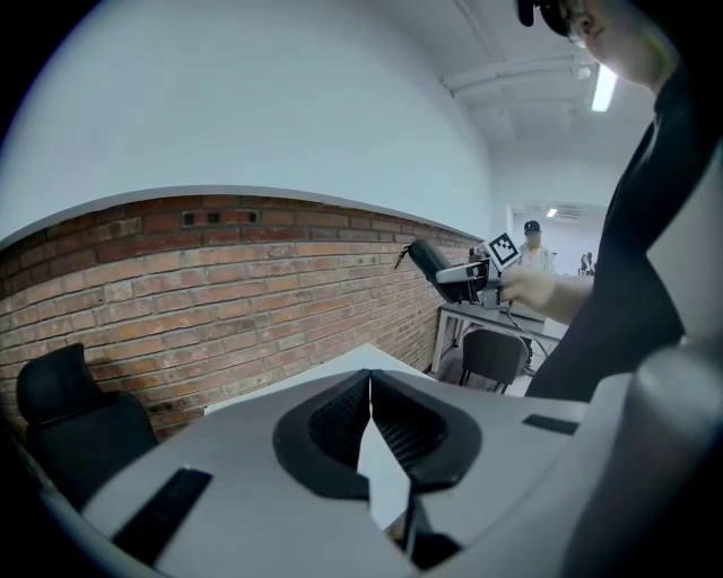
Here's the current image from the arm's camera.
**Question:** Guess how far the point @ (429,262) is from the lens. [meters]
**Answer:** 0.337

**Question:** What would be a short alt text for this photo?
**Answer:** Gripper view of a brick-walled workroom

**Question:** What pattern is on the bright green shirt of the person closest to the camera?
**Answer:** The closest person's clothing is not bright green; it is dark.

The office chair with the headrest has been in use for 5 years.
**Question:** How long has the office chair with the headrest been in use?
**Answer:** It has been in use for 5 years.

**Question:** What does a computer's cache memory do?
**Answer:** It stores frequently used data so the processor can reach it quickly.

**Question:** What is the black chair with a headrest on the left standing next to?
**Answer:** A wall

